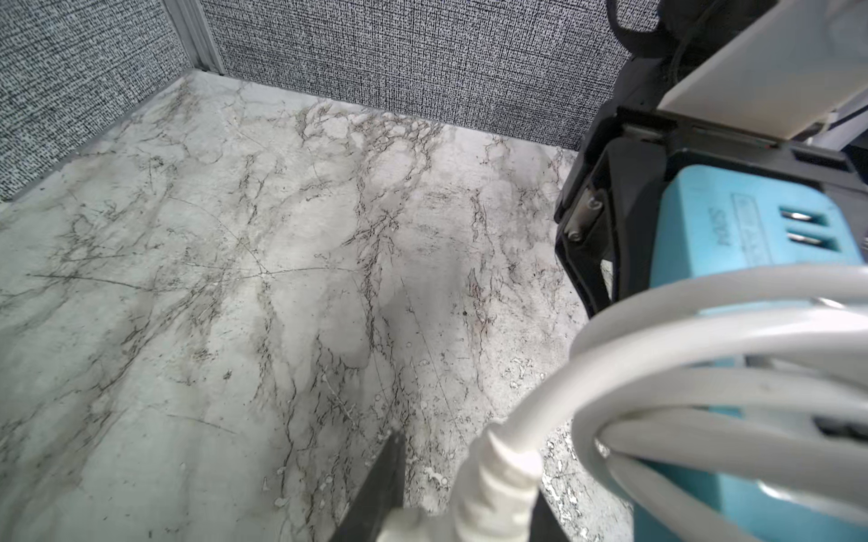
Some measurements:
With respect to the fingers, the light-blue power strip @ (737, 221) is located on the right.
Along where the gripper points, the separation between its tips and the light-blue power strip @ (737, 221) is 2 centimeters.
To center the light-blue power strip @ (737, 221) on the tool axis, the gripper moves 8 centimeters to the right and 6 centimeters up.
